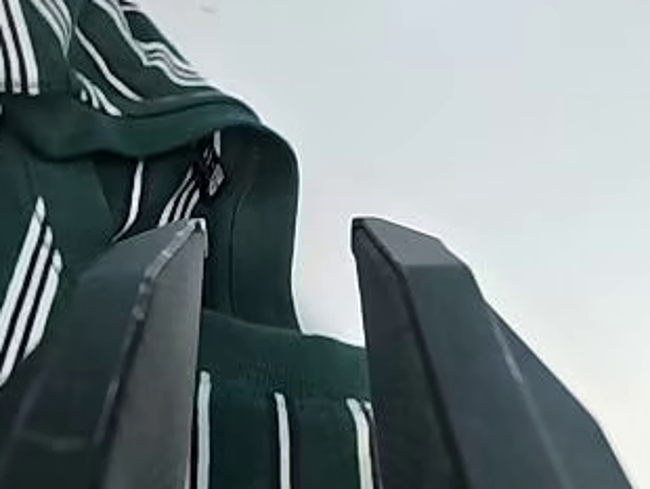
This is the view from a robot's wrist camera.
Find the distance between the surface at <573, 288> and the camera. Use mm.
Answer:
Approx. 207 mm
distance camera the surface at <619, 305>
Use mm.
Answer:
Approx. 209 mm
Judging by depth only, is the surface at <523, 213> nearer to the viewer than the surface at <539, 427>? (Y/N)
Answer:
N
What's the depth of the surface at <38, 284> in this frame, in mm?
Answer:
Approx. 134 mm
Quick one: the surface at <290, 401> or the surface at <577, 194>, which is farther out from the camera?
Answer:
The surface at <577, 194>
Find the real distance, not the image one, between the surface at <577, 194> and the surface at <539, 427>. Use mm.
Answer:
Approx. 180 mm
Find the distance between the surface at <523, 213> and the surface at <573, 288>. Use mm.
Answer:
Approx. 29 mm
